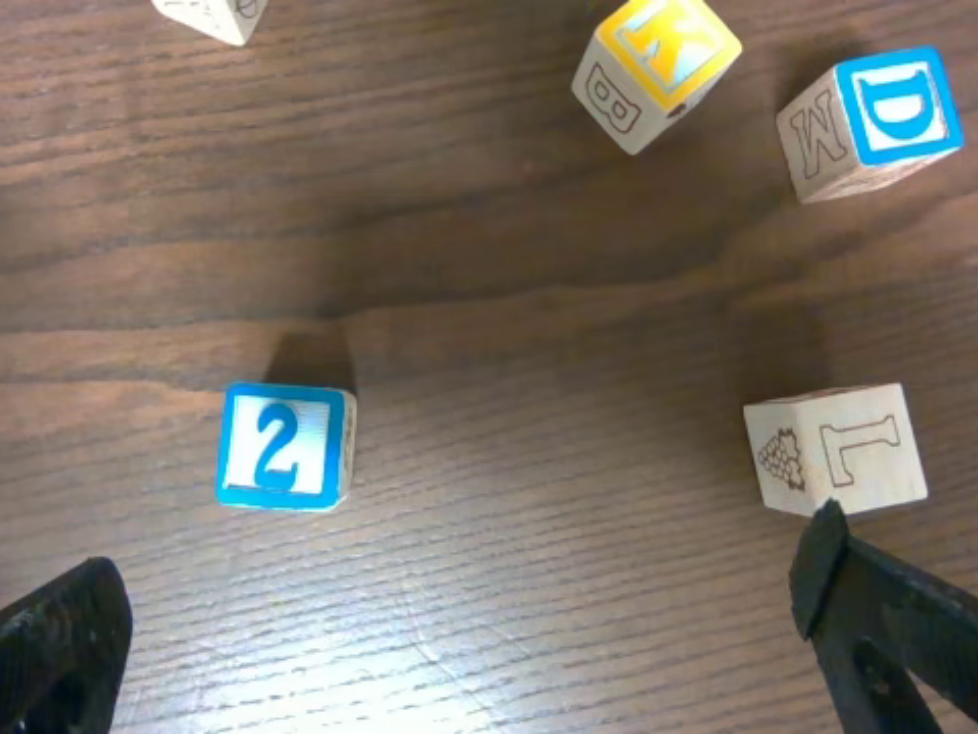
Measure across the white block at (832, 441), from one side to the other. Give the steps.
Real size ~ 3.1 cm
Edges: (823, 392), (847, 512)
Size in the image = sqrt((847 - 823)**2 + (512 - 392)**2) = 122 px
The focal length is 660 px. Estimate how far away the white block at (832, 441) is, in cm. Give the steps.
Depth = focal length * real size / size in the image = 660 * 3.1 / 122 = 16.8 cm
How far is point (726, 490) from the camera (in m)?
0.197
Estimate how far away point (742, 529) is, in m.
0.196
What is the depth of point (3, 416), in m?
0.190
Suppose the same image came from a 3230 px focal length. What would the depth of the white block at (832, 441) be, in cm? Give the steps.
Depth = focal length * real size / size in the image = 3230 * 3.1 / 122 = 82.1 cm
